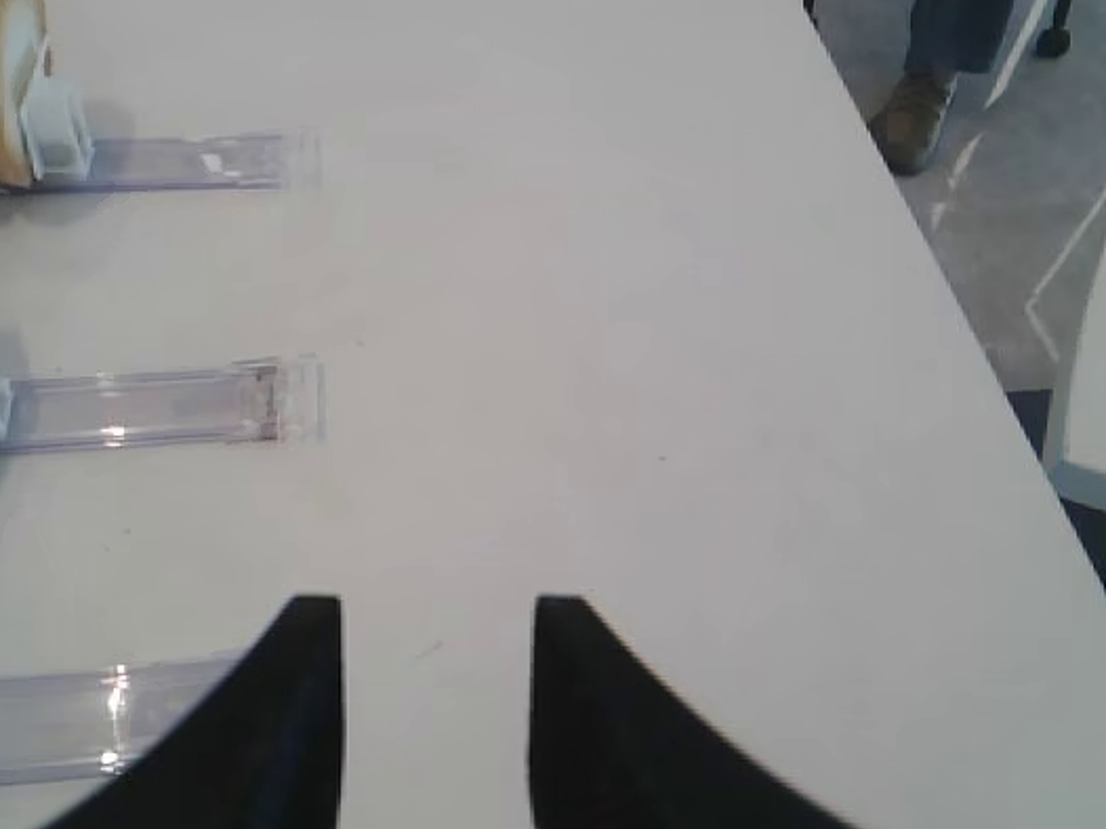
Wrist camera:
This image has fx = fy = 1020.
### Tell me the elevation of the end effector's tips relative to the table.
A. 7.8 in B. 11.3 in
A

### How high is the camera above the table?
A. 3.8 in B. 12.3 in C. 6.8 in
B

